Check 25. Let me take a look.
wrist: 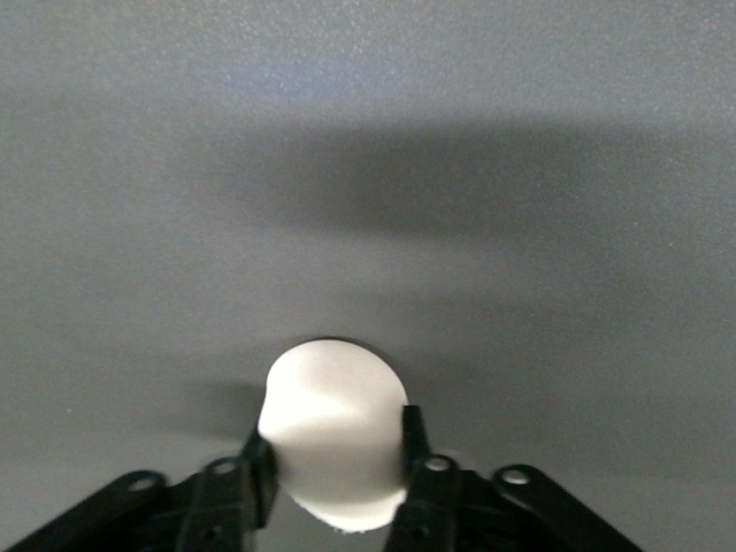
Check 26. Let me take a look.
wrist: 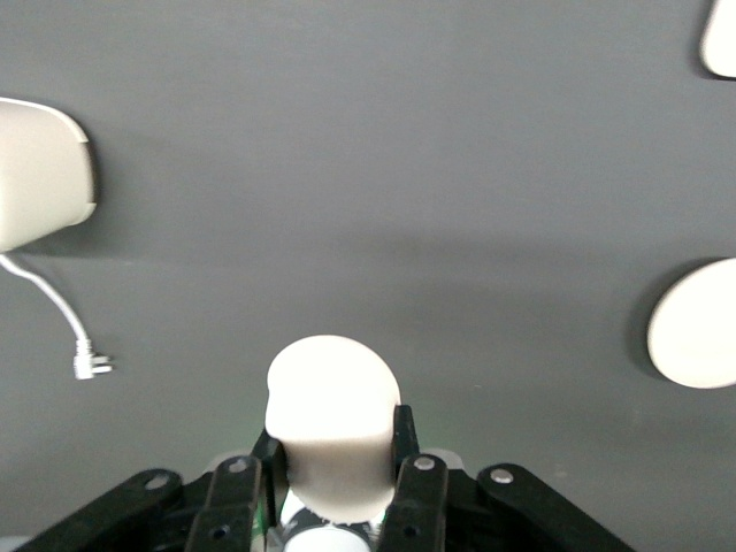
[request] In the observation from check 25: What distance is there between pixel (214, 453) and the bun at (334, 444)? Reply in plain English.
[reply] The distance separating pixel (214, 453) and the bun at (334, 444) is roughly 7.5 centimetres.
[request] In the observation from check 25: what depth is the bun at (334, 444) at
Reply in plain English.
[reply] The photo places the bun at (334, 444) at a depth of 13.0 centimetres.
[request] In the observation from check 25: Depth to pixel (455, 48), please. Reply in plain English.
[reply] From where the picture was taken, pixel (455, 48) is about 11.7 centimetres away.
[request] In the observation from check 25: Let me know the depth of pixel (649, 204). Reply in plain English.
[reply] As far as I can tell, pixel (649, 204) is 13.0 centimetres from the camera.
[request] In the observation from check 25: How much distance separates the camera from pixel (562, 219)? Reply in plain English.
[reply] Pixel (562, 219) sits 13.4 centimetres from the camera.
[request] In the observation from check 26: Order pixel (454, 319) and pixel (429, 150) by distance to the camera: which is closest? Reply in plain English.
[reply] Measured from the camera, the closer of pixel (454, 319) and pixel (429, 150) is pixel (429, 150).
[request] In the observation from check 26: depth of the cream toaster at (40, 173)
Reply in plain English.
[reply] The cream toaster at (40, 173) has a depth from the camera of 43.2 centimetres.
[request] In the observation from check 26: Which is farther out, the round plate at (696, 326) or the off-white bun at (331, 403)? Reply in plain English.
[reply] When the round plate at (696, 326) and the off-white bun at (331, 403) are compared by camera distance, the farther is the round plate.
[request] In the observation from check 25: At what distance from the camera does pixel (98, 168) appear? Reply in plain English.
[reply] Pixel (98, 168) sits 13.5 centimetres from the camera.
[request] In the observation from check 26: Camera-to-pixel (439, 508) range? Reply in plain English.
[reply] Pixel (439, 508) sits 9.6 centimetres from the camera.
